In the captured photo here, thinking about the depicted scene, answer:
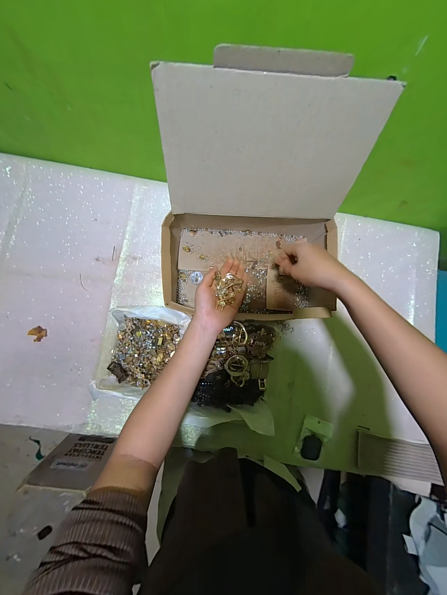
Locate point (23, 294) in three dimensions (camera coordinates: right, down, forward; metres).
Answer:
(-0.449, -0.006, 0.460)

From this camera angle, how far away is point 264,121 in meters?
0.28

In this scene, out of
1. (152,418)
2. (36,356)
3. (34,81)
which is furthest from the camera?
(36,356)

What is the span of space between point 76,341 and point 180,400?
316 mm

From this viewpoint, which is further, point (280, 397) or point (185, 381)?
point (280, 397)

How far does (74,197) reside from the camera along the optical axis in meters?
0.49

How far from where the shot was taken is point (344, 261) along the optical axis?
0.51m

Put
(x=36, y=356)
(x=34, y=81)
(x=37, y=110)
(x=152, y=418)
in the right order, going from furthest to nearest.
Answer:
(x=36, y=356)
(x=37, y=110)
(x=34, y=81)
(x=152, y=418)

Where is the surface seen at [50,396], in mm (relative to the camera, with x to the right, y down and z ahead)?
(-374, 214, 443)

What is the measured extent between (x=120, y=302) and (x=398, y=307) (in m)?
0.66

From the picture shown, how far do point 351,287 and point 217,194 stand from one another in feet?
0.88

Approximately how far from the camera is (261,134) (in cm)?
29.8

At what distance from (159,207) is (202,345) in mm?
370

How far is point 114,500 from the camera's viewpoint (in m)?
0.20

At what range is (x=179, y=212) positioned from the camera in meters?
0.39

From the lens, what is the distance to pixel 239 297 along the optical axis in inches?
14.29

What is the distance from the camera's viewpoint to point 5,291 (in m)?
0.46

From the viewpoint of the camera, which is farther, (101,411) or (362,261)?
(362,261)

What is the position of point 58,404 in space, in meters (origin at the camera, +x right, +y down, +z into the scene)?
(-0.356, 0.232, 0.443)

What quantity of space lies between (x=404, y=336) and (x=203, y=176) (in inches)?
14.20

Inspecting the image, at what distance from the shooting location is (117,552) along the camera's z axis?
176 mm

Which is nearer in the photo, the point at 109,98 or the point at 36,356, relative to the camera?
the point at 109,98

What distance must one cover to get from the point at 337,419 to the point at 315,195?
47.8cm
